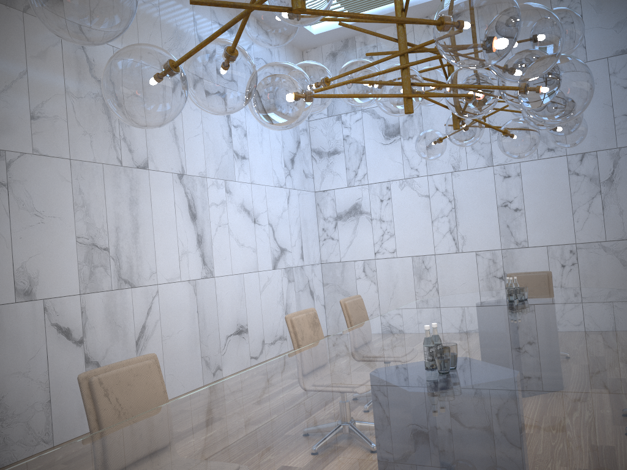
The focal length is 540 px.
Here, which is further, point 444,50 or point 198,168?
point 198,168

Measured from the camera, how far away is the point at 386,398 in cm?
218

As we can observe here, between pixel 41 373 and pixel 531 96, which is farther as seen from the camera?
pixel 41 373

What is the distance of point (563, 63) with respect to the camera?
2.10 m

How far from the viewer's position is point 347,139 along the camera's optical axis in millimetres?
9178

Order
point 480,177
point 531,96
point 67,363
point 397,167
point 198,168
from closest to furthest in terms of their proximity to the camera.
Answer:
point 531,96 → point 67,363 → point 198,168 → point 480,177 → point 397,167

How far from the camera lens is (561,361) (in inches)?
99.3

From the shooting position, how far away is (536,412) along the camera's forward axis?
184 cm

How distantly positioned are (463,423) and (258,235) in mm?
6093

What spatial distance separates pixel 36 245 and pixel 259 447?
12.0 feet

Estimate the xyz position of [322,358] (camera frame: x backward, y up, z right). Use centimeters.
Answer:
(-309, -71, 5)

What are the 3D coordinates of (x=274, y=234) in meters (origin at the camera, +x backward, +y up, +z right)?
(-8.11, 0.00, -0.59)

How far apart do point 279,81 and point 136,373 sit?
5.14ft

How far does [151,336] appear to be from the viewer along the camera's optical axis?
5.71 meters

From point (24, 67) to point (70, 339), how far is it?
240 centimetres

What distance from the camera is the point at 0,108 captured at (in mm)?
4453

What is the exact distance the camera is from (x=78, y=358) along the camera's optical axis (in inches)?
192

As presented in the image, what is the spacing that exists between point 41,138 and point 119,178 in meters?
0.90

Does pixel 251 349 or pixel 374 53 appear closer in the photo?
pixel 374 53

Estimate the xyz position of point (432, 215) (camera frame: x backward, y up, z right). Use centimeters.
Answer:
(-853, 31, 187)

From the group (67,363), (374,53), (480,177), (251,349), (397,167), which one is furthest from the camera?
(397,167)

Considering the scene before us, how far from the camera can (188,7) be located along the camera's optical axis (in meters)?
6.80

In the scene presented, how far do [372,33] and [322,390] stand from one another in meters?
1.65
